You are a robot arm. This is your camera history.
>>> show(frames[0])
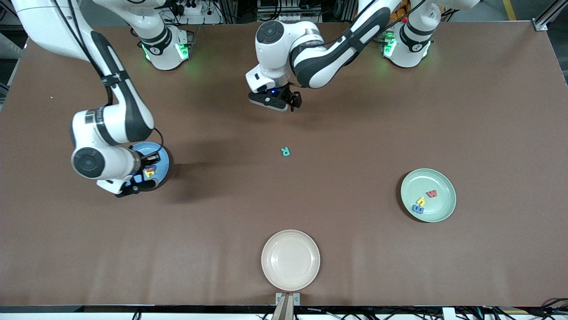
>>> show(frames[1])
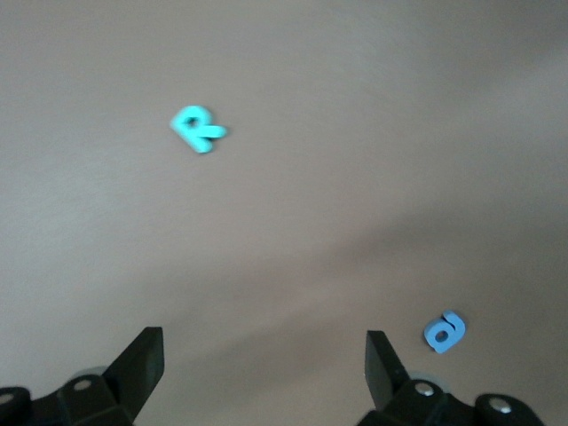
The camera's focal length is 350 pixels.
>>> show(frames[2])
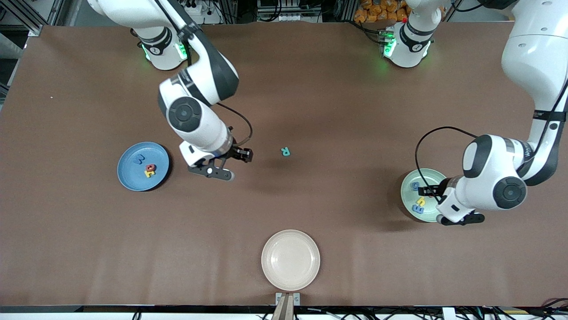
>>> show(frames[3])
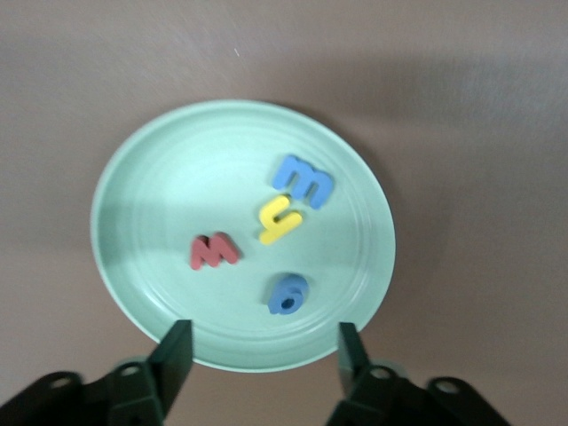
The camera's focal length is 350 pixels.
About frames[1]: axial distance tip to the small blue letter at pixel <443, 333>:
12 centimeters
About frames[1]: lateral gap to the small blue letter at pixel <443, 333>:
14 centimeters right
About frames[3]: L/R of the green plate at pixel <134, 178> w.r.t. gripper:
left
